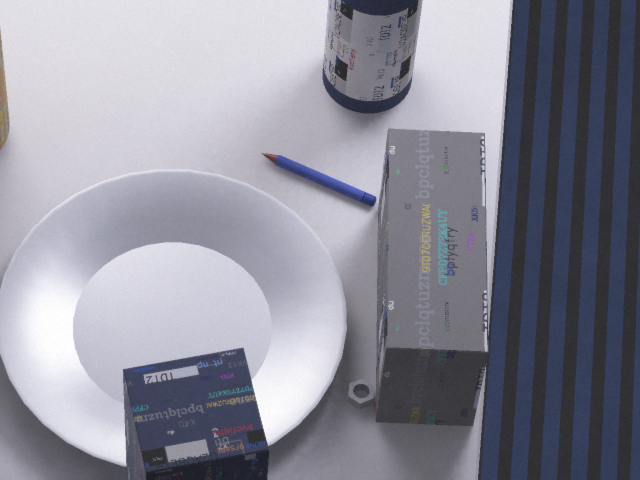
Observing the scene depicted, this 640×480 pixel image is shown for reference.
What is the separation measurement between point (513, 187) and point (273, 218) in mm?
1182

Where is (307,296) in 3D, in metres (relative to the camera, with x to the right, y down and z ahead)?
(-0.008, 0.037, 1.655)

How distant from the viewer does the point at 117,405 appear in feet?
5.296

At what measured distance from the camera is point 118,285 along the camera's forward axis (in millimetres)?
1663

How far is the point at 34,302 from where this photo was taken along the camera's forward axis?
164.2 cm

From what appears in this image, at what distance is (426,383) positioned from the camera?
1.577 m

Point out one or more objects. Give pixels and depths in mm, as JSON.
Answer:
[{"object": "nut", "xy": [360, 401], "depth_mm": 1620}, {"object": "plate", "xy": [167, 300], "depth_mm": 1658}]

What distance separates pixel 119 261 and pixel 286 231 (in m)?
0.112

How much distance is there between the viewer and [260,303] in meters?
1.661

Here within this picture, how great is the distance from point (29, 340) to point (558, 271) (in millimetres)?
1239

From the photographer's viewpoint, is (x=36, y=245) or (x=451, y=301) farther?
(x=36, y=245)

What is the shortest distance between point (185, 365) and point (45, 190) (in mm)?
327

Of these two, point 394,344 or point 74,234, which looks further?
point 74,234

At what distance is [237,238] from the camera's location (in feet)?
5.515

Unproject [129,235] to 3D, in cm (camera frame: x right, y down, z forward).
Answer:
(-12.7, -0.3, 168.0)

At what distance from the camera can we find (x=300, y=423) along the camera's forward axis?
161.9 centimetres

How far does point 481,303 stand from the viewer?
1.560 m

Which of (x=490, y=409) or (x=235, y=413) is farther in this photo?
(x=490, y=409)
